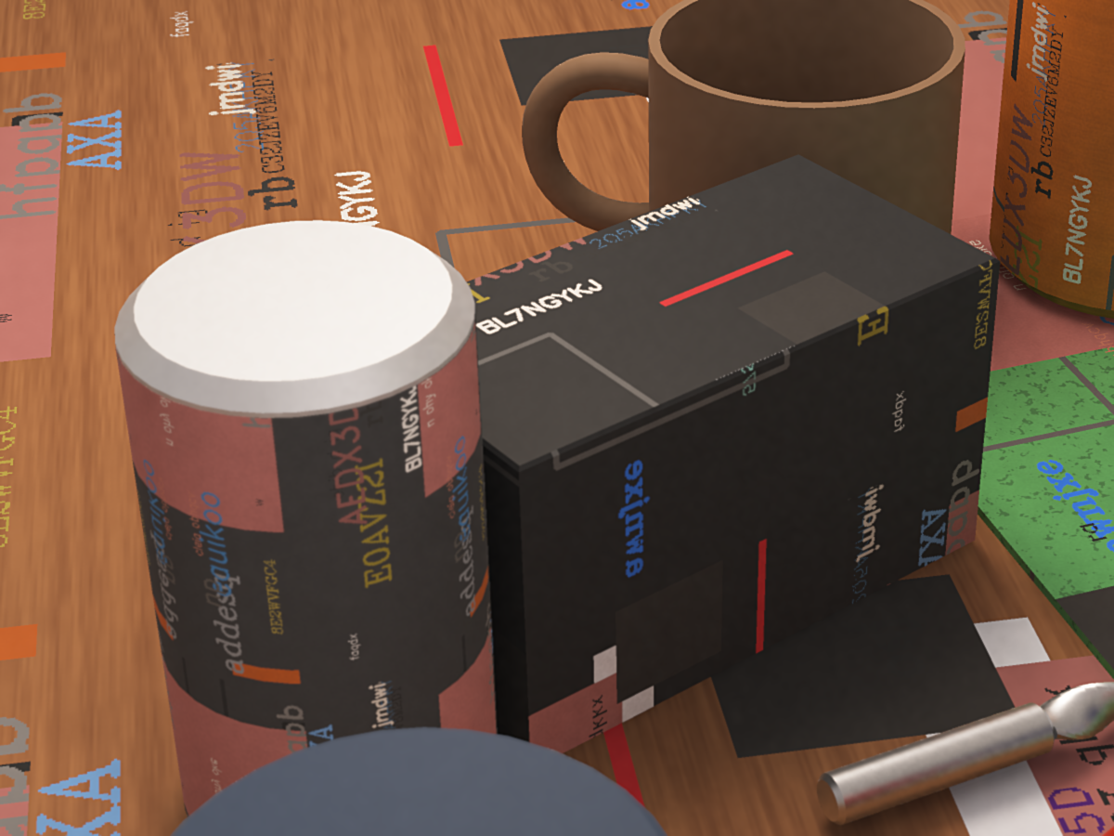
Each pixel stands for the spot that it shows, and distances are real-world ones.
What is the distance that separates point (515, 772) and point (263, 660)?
12.5 centimetres

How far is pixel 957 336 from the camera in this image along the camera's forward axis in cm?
52.2

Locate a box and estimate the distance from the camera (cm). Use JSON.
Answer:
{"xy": [718, 436], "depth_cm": 48.7}

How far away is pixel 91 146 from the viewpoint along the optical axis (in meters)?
0.754

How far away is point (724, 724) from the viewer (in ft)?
1.670

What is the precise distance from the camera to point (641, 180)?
724 millimetres

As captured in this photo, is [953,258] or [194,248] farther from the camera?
[953,258]

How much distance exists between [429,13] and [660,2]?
8.3 cm

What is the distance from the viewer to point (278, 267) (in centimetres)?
43.5

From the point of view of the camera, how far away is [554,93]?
637 millimetres

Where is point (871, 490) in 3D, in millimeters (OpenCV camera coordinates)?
(71, 16, 528)

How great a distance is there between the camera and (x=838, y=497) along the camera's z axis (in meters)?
0.521

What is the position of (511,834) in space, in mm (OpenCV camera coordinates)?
(-6, 55, 307)

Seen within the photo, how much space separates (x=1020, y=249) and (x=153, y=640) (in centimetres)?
26.6

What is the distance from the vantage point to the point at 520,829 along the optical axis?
30.7 centimetres

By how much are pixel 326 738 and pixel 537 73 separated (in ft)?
1.296

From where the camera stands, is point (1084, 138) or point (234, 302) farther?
point (1084, 138)

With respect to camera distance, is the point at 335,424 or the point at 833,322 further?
the point at 833,322
